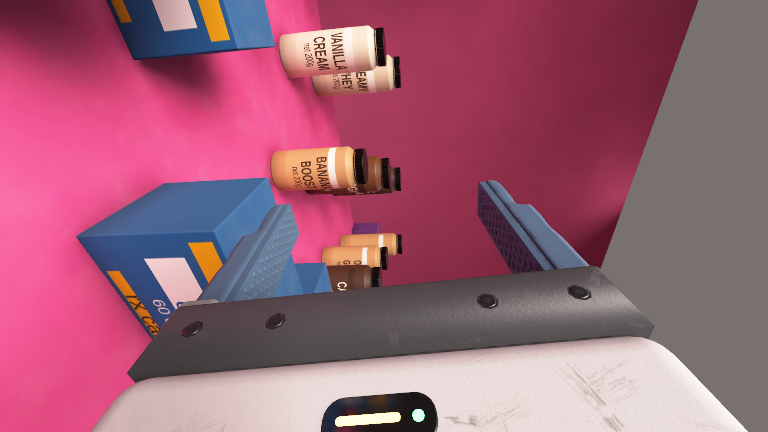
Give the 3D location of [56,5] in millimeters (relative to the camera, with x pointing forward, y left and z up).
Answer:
(271, 299, 192)

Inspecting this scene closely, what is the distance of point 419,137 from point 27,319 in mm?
1928

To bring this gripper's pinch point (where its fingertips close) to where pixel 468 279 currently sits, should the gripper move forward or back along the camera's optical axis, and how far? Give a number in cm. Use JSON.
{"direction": "back", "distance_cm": 8.8}

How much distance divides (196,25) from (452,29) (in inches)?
66.72

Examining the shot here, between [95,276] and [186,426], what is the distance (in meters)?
0.351

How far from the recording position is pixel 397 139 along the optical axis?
2.010 metres

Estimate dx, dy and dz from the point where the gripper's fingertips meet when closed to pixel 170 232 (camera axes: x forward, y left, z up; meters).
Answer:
(0.105, 0.193, -0.019)

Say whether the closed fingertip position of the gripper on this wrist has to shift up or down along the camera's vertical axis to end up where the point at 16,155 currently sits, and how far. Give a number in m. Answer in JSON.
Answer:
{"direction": "up", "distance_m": 0.045}

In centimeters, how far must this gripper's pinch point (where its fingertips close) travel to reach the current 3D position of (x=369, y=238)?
107.7

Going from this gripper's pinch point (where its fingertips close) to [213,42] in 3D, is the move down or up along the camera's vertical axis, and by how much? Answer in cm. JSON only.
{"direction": "up", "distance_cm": 18.8}

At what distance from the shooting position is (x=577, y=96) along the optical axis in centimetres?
180.3

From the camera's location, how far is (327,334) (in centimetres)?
6.6

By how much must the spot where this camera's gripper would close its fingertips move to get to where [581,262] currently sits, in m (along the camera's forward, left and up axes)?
(-0.070, -0.062, -0.019)

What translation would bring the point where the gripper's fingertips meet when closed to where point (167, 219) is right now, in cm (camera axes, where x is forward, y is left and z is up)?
(12.7, 21.2, -0.7)

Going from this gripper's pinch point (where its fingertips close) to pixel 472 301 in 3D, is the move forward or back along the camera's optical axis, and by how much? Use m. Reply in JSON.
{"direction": "back", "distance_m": 0.094}

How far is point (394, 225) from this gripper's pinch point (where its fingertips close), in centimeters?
220.3

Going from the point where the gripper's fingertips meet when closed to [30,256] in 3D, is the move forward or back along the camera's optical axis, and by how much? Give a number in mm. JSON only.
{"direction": "forward", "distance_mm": 82}

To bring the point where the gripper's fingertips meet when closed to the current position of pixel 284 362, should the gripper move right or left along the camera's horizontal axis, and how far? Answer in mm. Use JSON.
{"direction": "left", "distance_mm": 21}

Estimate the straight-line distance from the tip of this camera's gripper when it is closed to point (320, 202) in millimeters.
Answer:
880

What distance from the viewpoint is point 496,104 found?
185.6 cm
